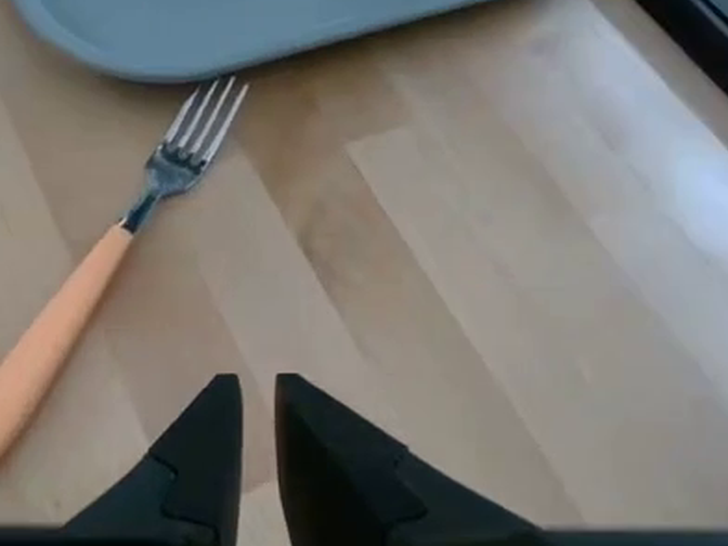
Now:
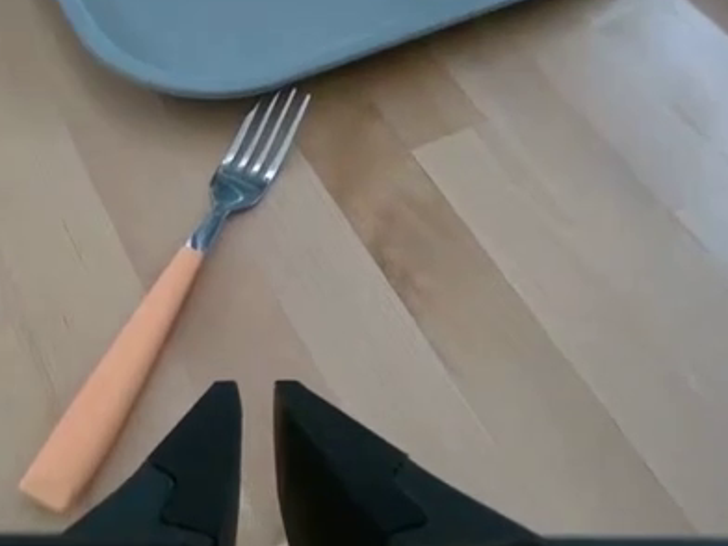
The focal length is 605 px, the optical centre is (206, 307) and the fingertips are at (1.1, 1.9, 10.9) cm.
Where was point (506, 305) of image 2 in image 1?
[422, 297]
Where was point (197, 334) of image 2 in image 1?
[123, 311]
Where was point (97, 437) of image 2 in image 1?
[18, 407]
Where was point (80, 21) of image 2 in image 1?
out of view
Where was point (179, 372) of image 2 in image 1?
[103, 346]
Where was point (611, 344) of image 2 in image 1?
[516, 337]
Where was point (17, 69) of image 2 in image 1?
out of view
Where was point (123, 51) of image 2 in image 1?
[65, 29]
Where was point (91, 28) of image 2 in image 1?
[35, 5]
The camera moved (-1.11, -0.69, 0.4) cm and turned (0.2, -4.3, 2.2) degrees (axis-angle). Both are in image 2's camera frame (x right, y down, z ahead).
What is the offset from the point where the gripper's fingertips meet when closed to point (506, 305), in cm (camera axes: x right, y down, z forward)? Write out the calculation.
In image 1: (422, 297)
Lens distortion: small
Corrected for the turn = (422, 297) rotated by (-0.2, 4.3, -2.2) degrees = (474, 289)
Disparity in x = 474 - 506 = -32 px
Pixels from centre = 474 - 206 = 268 px
Depth = (focal length * move right - pixels from centre * move ahead) / disparity = (605 * (-1.11) - 268 * 0.4) / (-32) = (-671.55 - 107.2) / (-32) = -778.75 / (-32) = 24.3 cm
Right of the camera = (x - centre x) * depth / focal length = (506 - 206) * 24.3 / 605 = 12.0 cm
Down from the camera = (y - centre y) * depth / focal length = (305 - 307) * 24.3 / 605 = -0.1 cm
From the fingertips = (right, down, depth) - fingertips = (12.0, -0.1, 24.3) - (1.1, 1.9, 10.9) = (10.9, -2.0, 13.4) cm
Between the fingers? no
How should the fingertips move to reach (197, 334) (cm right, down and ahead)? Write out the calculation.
In image 1: (123, 311)
Lens distortion: small
Corrected for the turn = (123, 311) rotated by (-0.2, 4.3, -2.2) degrees = (169, 315)
Disparity in x = 169 - 197 = -28 px
Pixels from centre = 169 - 206 = -37 px
Depth = (focal length * move right - pixels from centre * move ahead) / disparity = (605 * (-1.11) - (-37) * 0.4) / (-28) = (-671.55 - (-14.8)) / (-28) = -656.75 / (-28) = 23.5 cm
Right of the camera = (x - centre x) * depth / focal length = (197 - 206) * 23.5 / 605 = -0.3 cm
Down from the camera = (y - centre y) * depth / focal length = (334 - 307) * 23.5 / 605 = 1.0 cm
From the fingertips = (right, down, depth) - fingertips = (-0.3, 1.0, 23.5) - (1.1, 1.9, 10.9) = (-1.4, -0.9, 12.6) cm
Between the fingers? no
